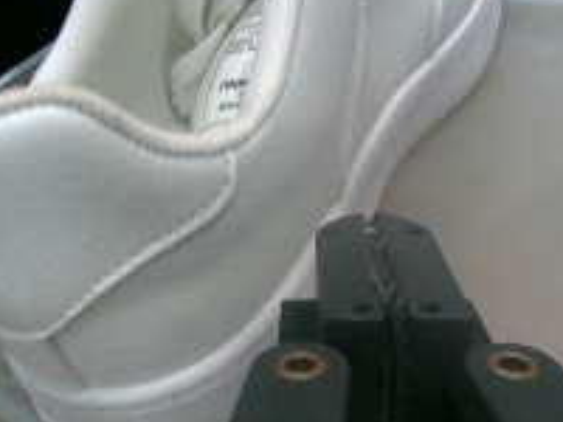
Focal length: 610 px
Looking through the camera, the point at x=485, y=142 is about 22.0 cm away.
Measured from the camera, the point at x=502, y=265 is 18.1 cm away.
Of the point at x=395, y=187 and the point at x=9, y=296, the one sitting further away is the point at x=395, y=187.
